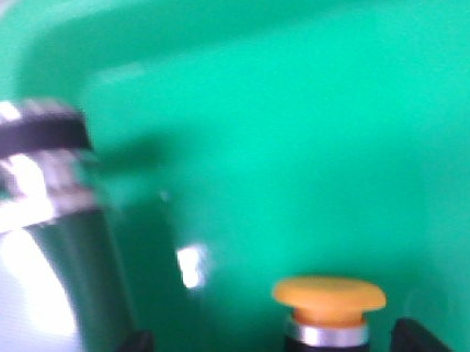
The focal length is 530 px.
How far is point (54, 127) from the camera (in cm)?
14.6
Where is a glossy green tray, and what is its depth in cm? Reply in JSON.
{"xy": [408, 131], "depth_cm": 20.6}
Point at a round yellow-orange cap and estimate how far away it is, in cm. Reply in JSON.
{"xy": [324, 301], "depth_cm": 16.6}
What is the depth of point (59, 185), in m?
0.143
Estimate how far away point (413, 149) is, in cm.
20.5
